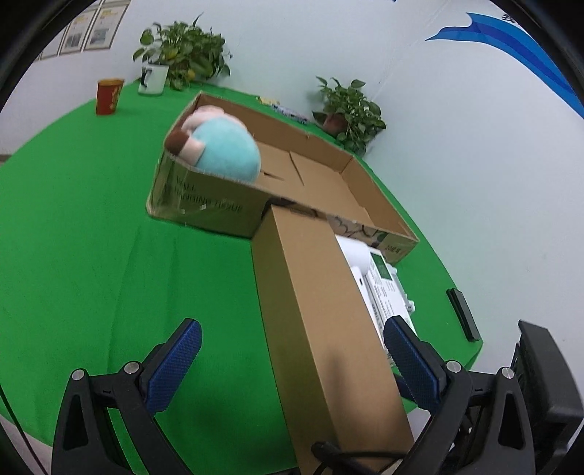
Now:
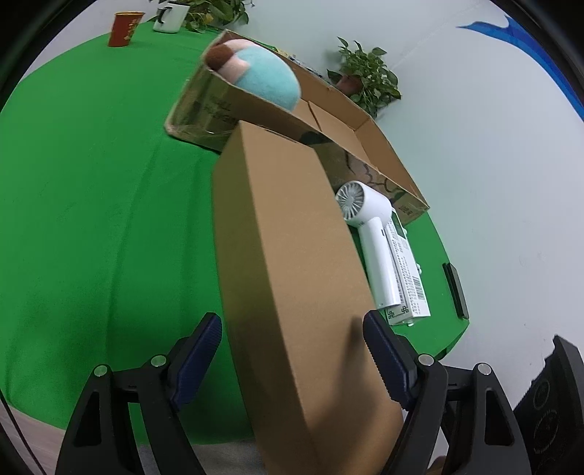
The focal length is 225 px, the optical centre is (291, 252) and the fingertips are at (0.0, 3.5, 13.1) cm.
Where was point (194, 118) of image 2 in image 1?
[168, 200]
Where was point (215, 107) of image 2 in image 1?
[182, 189]
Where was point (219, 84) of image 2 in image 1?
[180, 168]
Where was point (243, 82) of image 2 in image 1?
[202, 162]
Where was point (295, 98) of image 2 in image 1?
[255, 166]
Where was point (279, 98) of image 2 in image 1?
[239, 171]
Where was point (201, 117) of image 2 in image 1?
[173, 198]
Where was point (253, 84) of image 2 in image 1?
[211, 162]
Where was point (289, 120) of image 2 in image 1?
[251, 191]
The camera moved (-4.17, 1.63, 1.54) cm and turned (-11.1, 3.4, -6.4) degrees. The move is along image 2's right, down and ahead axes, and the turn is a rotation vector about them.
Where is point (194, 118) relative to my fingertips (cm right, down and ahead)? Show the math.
In image 1: (168, 200)
Lens distortion: large, but it mostly cancels out here
With the camera's turn undone = (168, 200) rotated by (11.1, -3.4, 6.4) degrees = (150, 132)
Shift in x = 150 − 194 = -44 px
Pixels from centre = 150 − 291 = -141 px
Depth = (focal length × move right − pixels from centre × move ahead) / shift = (225 × (-4.17) − (-141) × 1.54) / (-44) = (-938.25 − (-217.14)) / (-44) = -721.11 / (-44) = 16.4 cm
Right of the camera ≈ -8.9 cm
Down from the camera ≈ -12.2 cm
Offset = (right, down, depth) − fingertips = (-8.9, -12.2, 16.4) − (0.0, 3.5, 13.1) = (-8.9, -15.7, 3.3) cm
Is that point where the fingertips would close? no
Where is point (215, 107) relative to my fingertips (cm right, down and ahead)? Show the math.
In image 1: (182, 189)
Lens distortion: large, but it mostly cancels out here
With the camera's turn undone = (182, 189) rotated by (11.1, -3.4, 6.4) degrees = (166, 121)
Shift in x = 166 − 215 = -49 px
Pixels from centre = 166 − 291 = -125 px
Depth = (focal length × move right − pixels from centre × move ahead) / shift = (225 × (-4.17) − (-125) × 1.54) / (-49) = (-938.25 − (-192.5)) / (-49) = -745.75 / (-49) = 15.2 cm
Right of the camera ≈ -6.4 cm
Down from the camera ≈ -12.2 cm
Offset = (right, down, depth) − fingertips = (-6.4, -12.2, 15.2) − (0.0, 3.5, 13.1) = (-6.4, -15.7, 2.1) cm
Is that point where the fingertips would close? no
